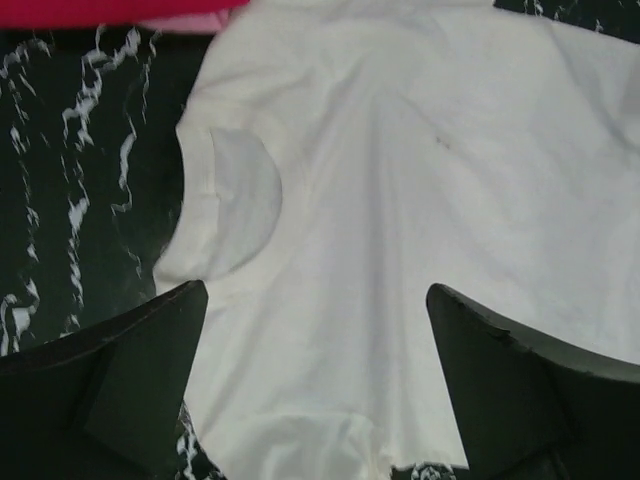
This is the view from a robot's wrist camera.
The point at (x=302, y=363) closer than 100 centimeters to the lens?
Answer: yes
Distance between the point at (x=587, y=195) and the point at (x=296, y=462) please
Answer: 42.1 centimeters
How far does the point at (x=493, y=240) lie from the point of view of this shot?
Answer: 40.8 centimeters
Distance of the point at (x=296, y=462) from the lens?
Answer: 40.3 centimeters
What depth would a depth sensor at the camera report for the point at (x=207, y=102)?
Answer: 35.7 centimeters
Give me the range from the camera to the point at (x=229, y=42).
Answer: 35.3 centimeters
Is the point at (x=387, y=406) out past 100 centimeters from the camera?
Answer: no
